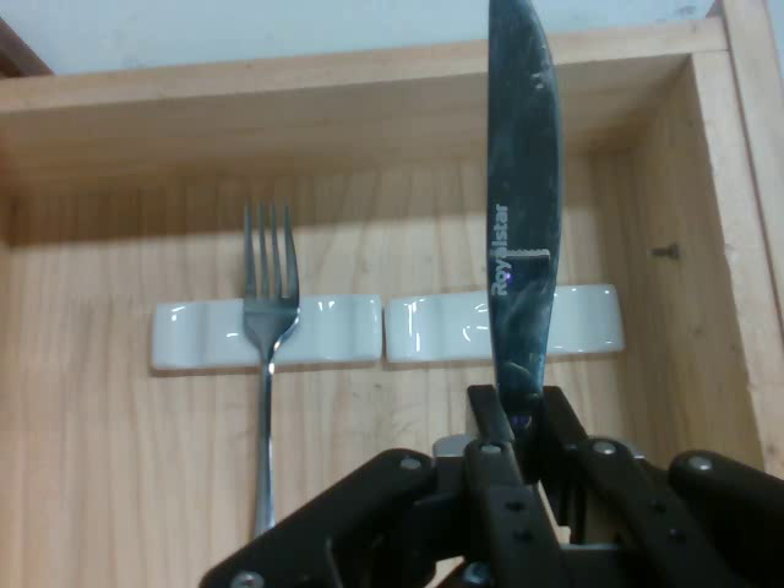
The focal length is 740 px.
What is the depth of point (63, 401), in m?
0.366
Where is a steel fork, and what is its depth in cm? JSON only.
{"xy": [271, 312], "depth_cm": 35.7}
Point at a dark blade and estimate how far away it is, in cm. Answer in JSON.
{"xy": [523, 116], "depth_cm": 16.7}
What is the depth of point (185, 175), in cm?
37.7
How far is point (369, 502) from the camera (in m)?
0.119
